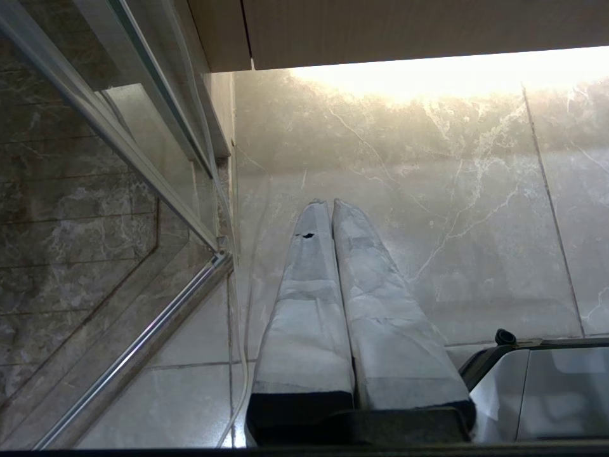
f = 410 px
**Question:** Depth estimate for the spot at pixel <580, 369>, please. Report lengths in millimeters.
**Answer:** Around 437 mm

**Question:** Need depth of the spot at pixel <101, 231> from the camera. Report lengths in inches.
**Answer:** Around 26.3 in

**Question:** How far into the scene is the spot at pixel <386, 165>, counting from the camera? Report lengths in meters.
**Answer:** Around 0.744 m

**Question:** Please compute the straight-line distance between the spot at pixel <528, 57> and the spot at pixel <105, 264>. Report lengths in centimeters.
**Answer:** Around 83.1 cm

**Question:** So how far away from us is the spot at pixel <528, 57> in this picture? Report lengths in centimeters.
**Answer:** Around 77.9 cm

